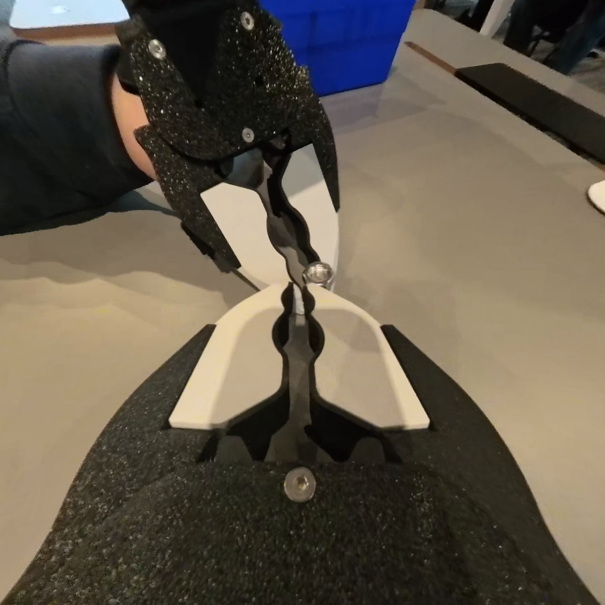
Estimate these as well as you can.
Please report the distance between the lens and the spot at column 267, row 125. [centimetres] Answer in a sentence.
The distance between the lens and the spot at column 267, row 125 is 12.7cm.
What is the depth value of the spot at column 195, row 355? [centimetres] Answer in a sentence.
From where the picture was taken, the spot at column 195, row 355 is about 8.1cm away.
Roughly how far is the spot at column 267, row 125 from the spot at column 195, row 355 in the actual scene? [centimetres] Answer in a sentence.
From the spot at column 267, row 125 to the spot at column 195, row 355 it is 11.2cm.
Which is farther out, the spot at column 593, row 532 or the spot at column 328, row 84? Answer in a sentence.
Between the spot at column 593, row 532 and the spot at column 328, row 84, the more distant from the lens is the spot at column 328, row 84.
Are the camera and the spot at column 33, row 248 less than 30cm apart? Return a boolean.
true
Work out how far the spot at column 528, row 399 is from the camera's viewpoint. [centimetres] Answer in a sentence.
The distance between the lens and the spot at column 528, row 399 is 15.9cm.
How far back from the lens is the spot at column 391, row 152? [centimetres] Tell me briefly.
The depth of the spot at column 391, row 152 is 28.8cm.
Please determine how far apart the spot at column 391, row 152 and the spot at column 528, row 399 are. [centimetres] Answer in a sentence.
The 3D distance between the spot at column 391, row 152 and the spot at column 528, row 399 comes to 26.0cm.
